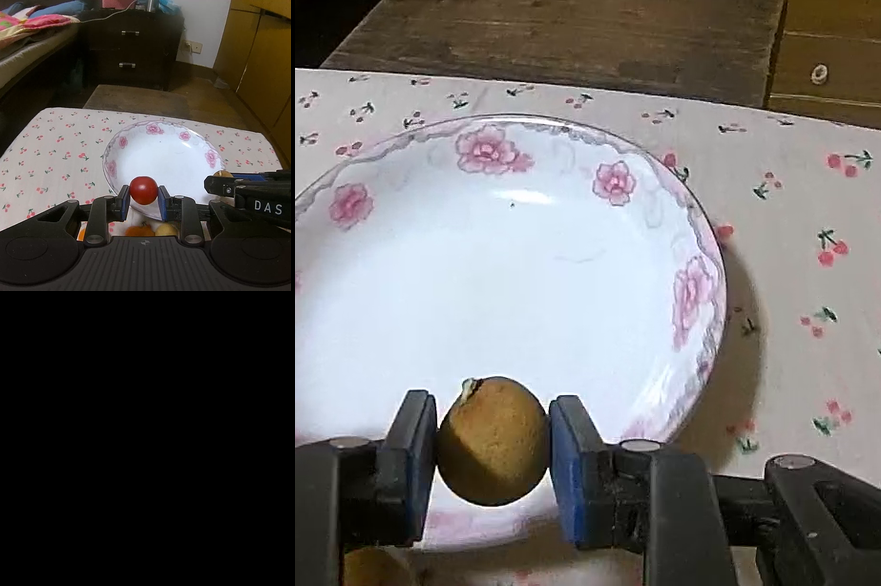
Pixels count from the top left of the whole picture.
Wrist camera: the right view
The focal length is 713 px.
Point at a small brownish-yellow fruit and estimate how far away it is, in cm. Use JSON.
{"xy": [493, 440], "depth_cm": 12.7}
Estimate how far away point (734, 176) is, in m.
0.29
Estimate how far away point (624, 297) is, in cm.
26.3
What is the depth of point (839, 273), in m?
0.26
